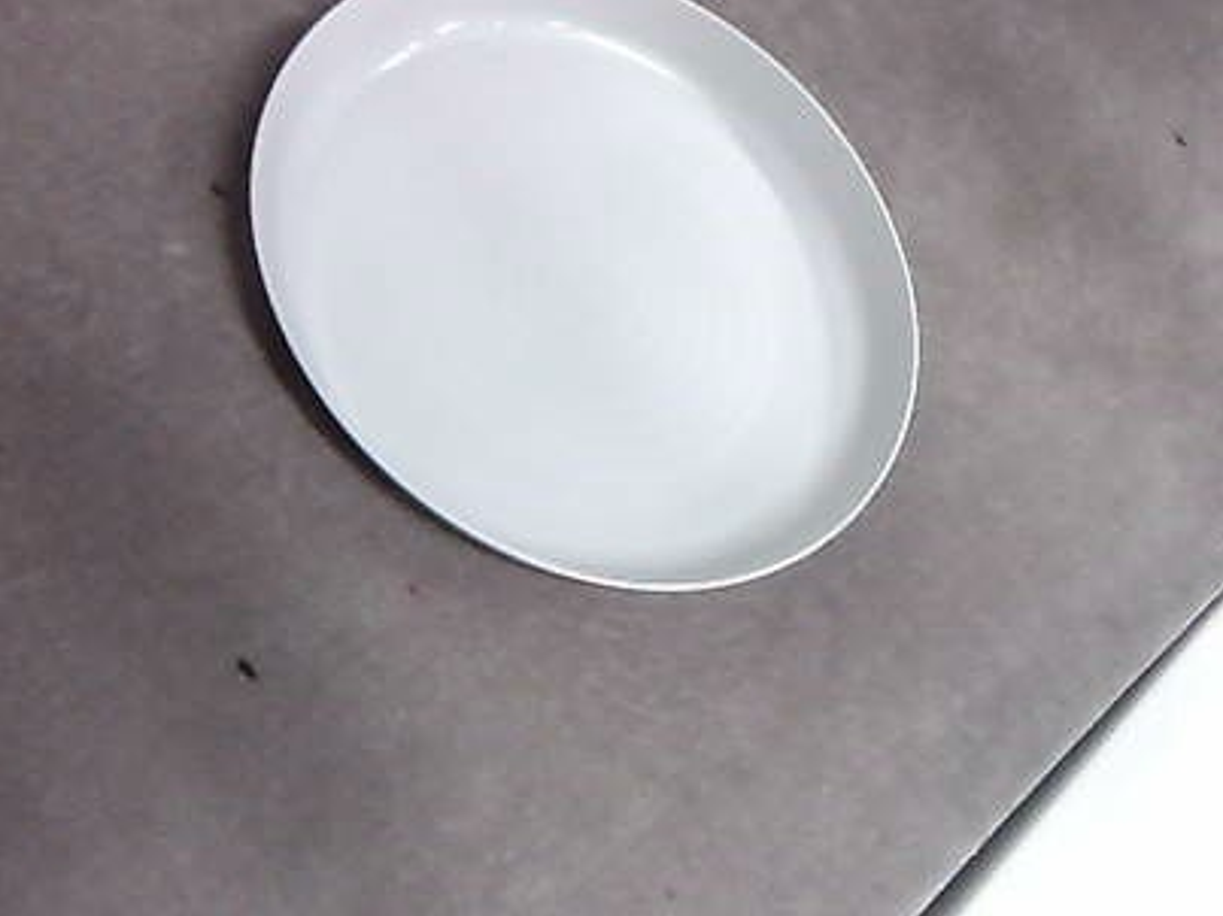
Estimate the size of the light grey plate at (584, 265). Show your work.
Actual span ≈ 18.7 cm
Edge pixels: (326, 13), (843, 530)
Span in the image = √((843 - 326)² + (530 - 13)²) = 731 px
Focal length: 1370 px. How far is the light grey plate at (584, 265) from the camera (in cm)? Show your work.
Distance from the camera = focal length · actual span / span in the image = 1370 · 18.7 / 731 = 35.0 cm
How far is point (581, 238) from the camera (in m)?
0.380
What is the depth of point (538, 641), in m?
0.343
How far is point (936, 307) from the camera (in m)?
0.435
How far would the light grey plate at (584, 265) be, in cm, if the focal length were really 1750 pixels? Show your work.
Distance from the camera = focal length · actual span / span in the image = 1750 · 18.7 / 731 = 44.8 cm
